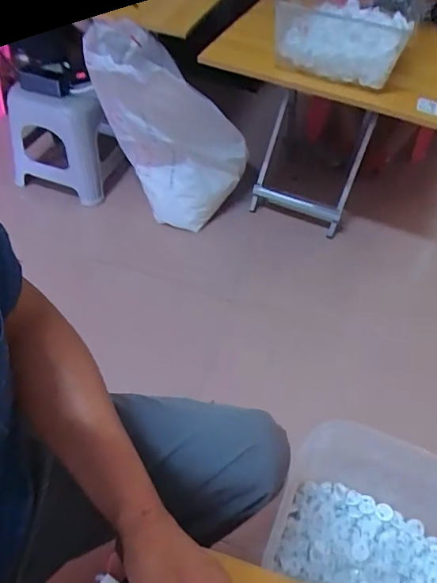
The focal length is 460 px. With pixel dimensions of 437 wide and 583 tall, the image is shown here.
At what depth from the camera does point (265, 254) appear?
161.9 cm

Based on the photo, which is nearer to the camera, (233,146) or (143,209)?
(233,146)

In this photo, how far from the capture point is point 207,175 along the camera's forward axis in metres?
1.277

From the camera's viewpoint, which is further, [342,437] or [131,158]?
[131,158]

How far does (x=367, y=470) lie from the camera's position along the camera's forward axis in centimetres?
100.6

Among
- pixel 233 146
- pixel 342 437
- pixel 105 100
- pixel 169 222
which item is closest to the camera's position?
pixel 342 437

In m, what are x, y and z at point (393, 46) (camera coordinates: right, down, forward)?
(0.393, -0.549, 1.034)

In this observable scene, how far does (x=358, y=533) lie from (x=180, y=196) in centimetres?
95.9

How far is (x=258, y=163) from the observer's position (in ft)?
6.414

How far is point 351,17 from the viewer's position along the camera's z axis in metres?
0.913

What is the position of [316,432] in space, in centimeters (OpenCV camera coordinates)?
(22.2, 32.0, 104.7)

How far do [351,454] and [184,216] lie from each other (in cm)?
79.7

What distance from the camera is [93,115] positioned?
1303 millimetres

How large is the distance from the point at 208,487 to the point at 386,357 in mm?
1042

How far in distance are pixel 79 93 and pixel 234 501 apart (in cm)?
114.1

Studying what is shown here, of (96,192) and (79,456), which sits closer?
(79,456)

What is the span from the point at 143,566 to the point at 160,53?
3.852 ft

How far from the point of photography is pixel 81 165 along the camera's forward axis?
1.368 m

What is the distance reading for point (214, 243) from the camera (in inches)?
61.78

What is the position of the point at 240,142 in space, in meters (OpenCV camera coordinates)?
(0.061, -0.417, 1.290)

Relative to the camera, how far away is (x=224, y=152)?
1291 mm

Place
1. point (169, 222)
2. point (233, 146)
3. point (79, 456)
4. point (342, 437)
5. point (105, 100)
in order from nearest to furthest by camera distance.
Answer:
point (79, 456) < point (342, 437) < point (105, 100) < point (233, 146) < point (169, 222)

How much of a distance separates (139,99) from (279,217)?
0.609 meters
